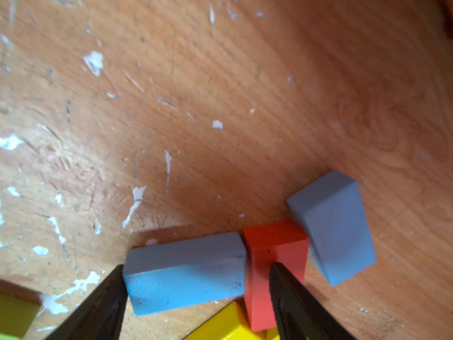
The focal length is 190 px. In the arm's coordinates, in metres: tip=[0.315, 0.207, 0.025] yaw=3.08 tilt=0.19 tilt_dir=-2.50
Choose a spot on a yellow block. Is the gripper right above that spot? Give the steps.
Yellow block: pixel (228, 323)
Where the gripper would land: (201, 274)
Gap right in the picture ≈ 0.019 m
Gap up in the picture ≈ -0.043 m
Picture right, in the arm's axes = (cos(yaw), sin(yaw)) = (cos(3.08), sin(3.08)) = (-0.998, 0.062)
Picture up, in the arm's axes = (-sin(yaw), cos(yaw)) = (-0.062, -0.998)
Move = gap right × picture right + gap up × picture up = 0.019 × (-0.998, 0.062) + (-0.043) × (-0.062, -0.998) = (-0.016, 0.044) m
Target = tip + move = (0.315, 0.207) + (-0.016, 0.044) = (0.299, 0.251) m
Length of the move = √((-0.016)² + 0.044²) = 0.047 m
Lined up (within 0.02 m)? 0.047 ≥ 0.02, so no
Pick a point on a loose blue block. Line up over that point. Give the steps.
Loose blue block: pixel (183, 274)
Where the gripper would land: (201, 274)
Gap right in the picture ≈ -0.008 m
Gap up in the picture ≈ 0.005 m
Picture right, in the arm's axes = (cos(yaw), sin(yaw)) = (cos(3.08), sin(3.08)) = (-0.998, 0.062)
Picture up, in the arm's axes = (-sin(yaw), cos(yaw)) = (-0.062, -0.998)
Move = gap right × picture right + gap up × picture up = -0.008 × (-0.998, 0.062) + 0.005 × (-0.062, -0.998) = (0.008, -0.005) m
Target = tip + move = (0.315, 0.207) + (0.008, -0.005) = (0.323, 0.202) m
Length of the move = √(0.008² + (-0.005)²) = 0.009 m
Already lined up (within 0.02 m)? 0.009 < 0.02, so yes
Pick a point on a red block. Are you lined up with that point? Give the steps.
Red block: pixel (274, 242)
Where the gripper would land: (201, 274)
Gap right in the picture ≈ 0.036 m
Gap up in the picture ≈ 0.016 m
Picture right, in the arm's axes = (cos(yaw), sin(yaw)) = (cos(3.08), sin(3.08)) = (-0.998, 0.062)
Picture up, in the arm's axes = (-sin(yaw), cos(yaw)) = (-0.062, -0.998)
Move = gap right × picture right + gap up × picture up = 0.036 × (-0.998, 0.062) + 0.016 × (-0.062, -0.998) = (-0.037, -0.014) m
Target = tip + move = (0.315, 0.207) + (-0.037, -0.014) = (0.278, 0.193) m
Length of the move = √((-0.037)² + (-0.014)²) = 0.040 m
Lined up (within 0.02 m)? 0.040 ≥ 0.02, so no
